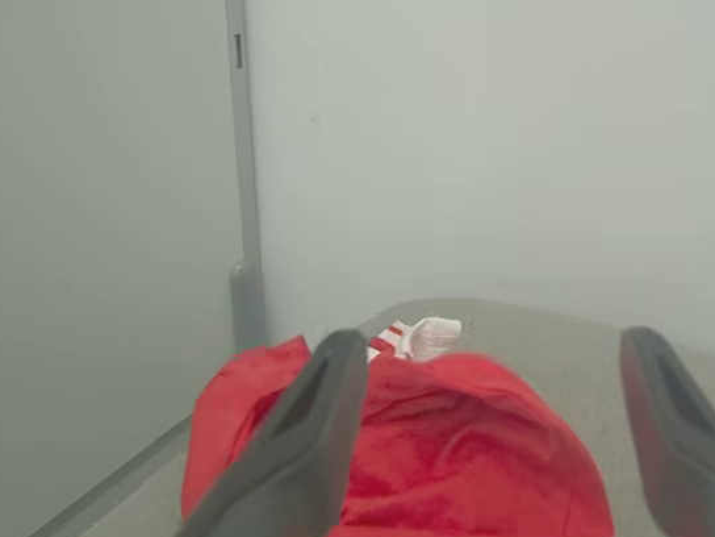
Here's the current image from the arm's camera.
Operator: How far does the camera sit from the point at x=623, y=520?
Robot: about 287 mm
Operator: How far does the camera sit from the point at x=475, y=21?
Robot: about 638 mm
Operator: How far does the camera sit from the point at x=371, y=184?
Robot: about 776 mm
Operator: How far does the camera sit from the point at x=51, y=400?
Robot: about 711 mm
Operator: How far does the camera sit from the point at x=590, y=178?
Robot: about 618 mm
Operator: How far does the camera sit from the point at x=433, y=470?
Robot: about 265 mm
